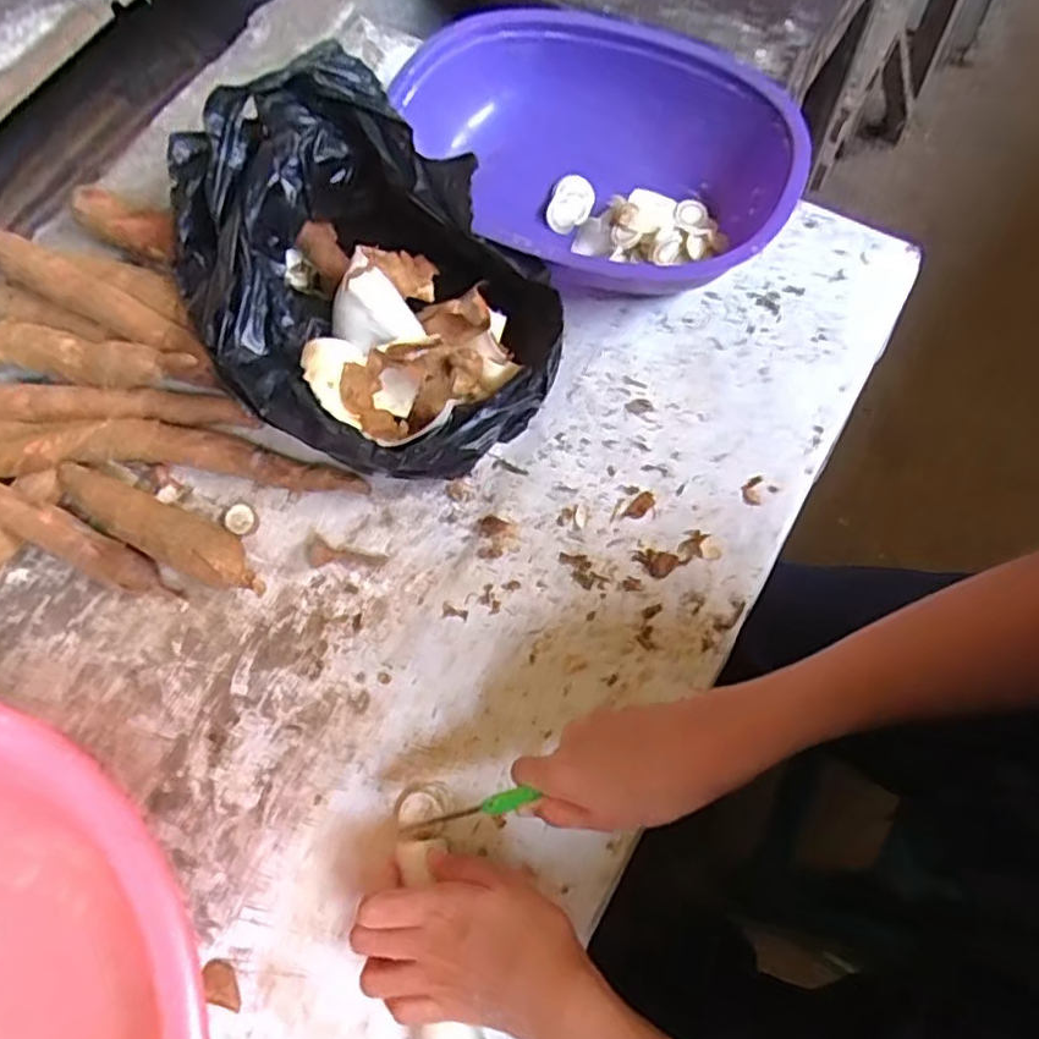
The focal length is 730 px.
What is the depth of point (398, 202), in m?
0.448
